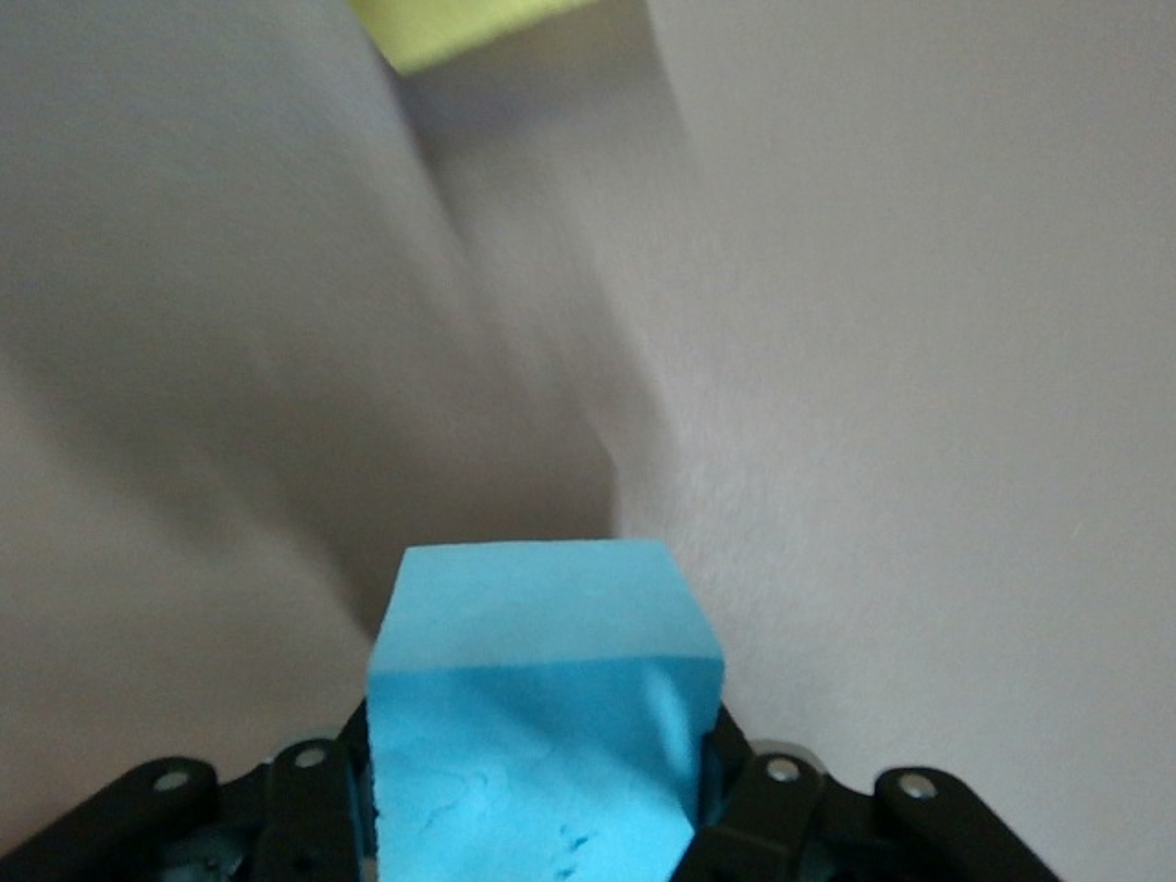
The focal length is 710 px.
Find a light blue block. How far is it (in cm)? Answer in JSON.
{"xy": [544, 678], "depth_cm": 11.6}
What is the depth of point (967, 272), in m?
0.187
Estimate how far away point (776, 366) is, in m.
0.189
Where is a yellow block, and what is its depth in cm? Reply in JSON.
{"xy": [418, 35], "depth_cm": 14.5}
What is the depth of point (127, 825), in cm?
9.5
